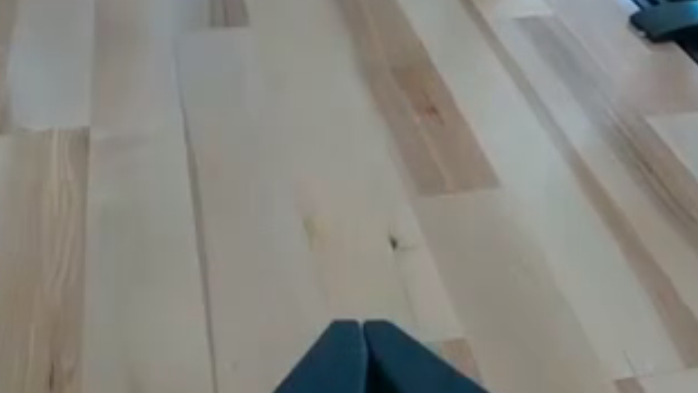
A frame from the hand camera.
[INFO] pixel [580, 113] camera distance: 384 millimetres
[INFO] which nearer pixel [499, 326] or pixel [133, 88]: pixel [499, 326]
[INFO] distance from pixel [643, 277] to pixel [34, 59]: 327 millimetres
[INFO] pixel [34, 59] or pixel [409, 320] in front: pixel [409, 320]
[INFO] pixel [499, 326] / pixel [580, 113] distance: 153 millimetres
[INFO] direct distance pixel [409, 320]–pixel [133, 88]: 199 millimetres
